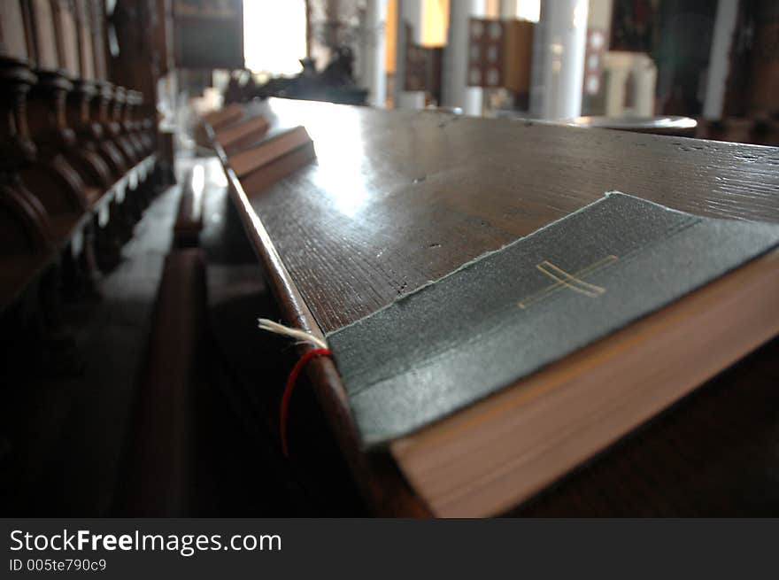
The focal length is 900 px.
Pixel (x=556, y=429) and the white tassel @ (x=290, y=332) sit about 10.7 cm from each other.
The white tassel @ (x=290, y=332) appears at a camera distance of 33.9 cm.
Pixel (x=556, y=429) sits 29.1 cm from the camera.
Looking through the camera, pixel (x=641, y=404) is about 30.1 cm away.
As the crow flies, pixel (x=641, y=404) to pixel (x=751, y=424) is 3.8 cm.
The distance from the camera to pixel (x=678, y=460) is 29.5 cm.
